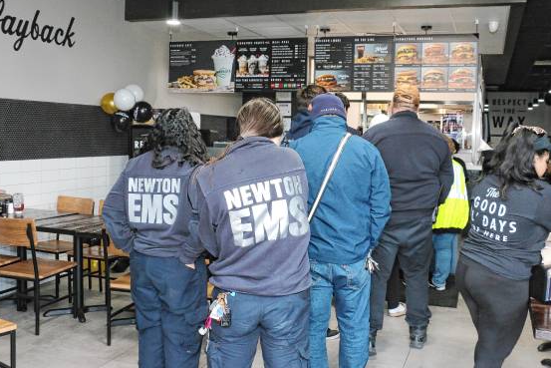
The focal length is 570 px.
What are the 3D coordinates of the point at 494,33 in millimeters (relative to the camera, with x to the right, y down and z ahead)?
(2844, -1952, 7270)

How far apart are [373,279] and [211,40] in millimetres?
4936

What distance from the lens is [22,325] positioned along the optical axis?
4.61m

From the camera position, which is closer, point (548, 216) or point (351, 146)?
point (548, 216)

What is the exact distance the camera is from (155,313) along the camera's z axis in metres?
2.85

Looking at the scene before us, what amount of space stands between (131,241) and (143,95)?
15.6 ft

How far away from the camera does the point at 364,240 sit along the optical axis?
9.71 ft

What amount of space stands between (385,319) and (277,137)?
2742mm

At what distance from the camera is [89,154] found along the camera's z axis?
21.7 ft

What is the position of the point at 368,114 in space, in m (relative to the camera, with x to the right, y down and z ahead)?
(1.61, -1.21, 9.80)

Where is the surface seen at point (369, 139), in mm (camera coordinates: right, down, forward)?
(633, -303, 3819)

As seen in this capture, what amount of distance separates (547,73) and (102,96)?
12862 mm

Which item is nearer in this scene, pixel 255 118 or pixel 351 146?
pixel 255 118

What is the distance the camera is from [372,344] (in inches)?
155

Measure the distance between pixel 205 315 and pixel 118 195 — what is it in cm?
76

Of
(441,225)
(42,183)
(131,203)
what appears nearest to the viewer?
(131,203)

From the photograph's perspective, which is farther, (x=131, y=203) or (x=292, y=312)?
(x=131, y=203)

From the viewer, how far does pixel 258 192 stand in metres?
2.16

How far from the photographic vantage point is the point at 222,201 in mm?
2161

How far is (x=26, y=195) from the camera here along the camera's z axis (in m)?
5.75

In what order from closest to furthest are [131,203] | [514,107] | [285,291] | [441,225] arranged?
[285,291] → [131,203] → [441,225] → [514,107]

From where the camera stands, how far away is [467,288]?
258cm

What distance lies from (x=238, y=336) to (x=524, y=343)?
2.84m
